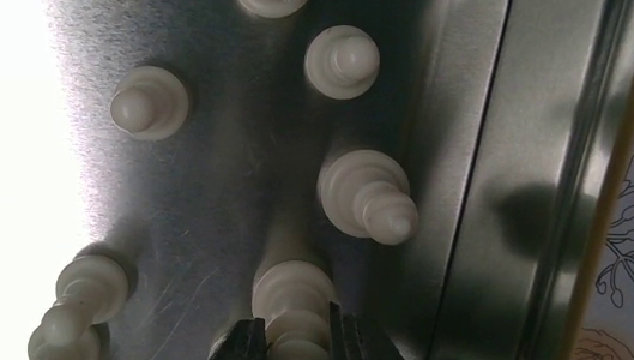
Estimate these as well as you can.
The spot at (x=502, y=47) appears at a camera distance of 5 in.
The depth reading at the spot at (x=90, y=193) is 5 in.
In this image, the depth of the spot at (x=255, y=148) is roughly 5 in.
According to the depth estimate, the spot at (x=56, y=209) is 5 in from the camera.
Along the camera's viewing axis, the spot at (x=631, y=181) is 5 in out.
